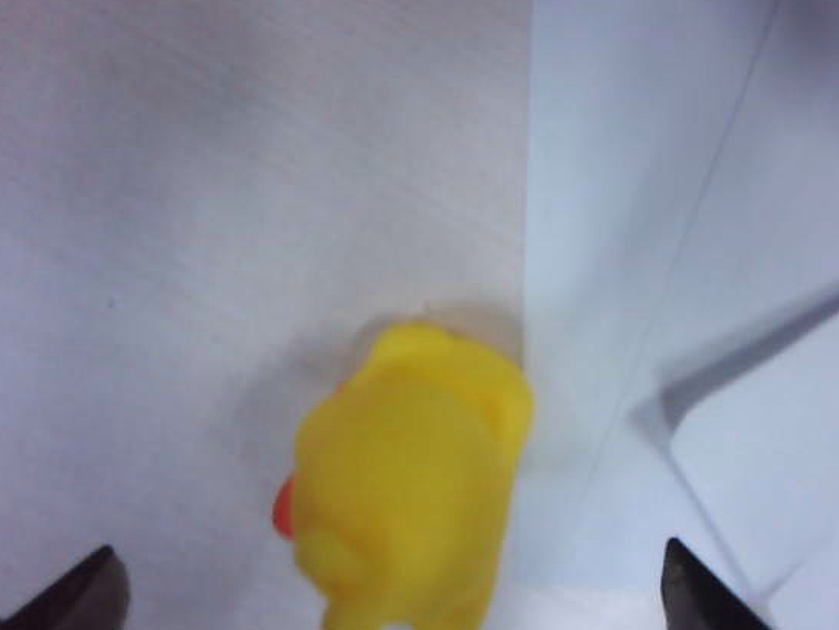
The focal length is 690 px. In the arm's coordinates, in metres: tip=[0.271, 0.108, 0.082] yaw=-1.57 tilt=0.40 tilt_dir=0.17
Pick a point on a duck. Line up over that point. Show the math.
Duck: pixel (407, 503)
Spot straight below the gripper: (397, 551)
Offset right in the picture ≈ 0.000 m
Offset up in the picture ≈ 0.005 m
Picture right, in the arm's axes = (cos(yaw), sin(yaw)) = (cos(-1.57), sin(-1.57)) = (0.001, -1.000)
Picture up, in the arm's axes = (-sin(yaw), cos(yaw)) = (1.000, 0.001)
Move = offset right × picture right + offset up × picture up = 0.000 × (0.001, -1.000) + 0.005 × (1.000, 0.001) = (0.005, 0.000) m
Target = tip + move = (0.271, 0.108) + (0.005, 0.000) = (0.276, 0.108) m
Distance to move = √(0.005² + 0.000²) = 0.005 m
Lined up to begin with (within 0.02 m)? 0.005 < 0.02, so yes
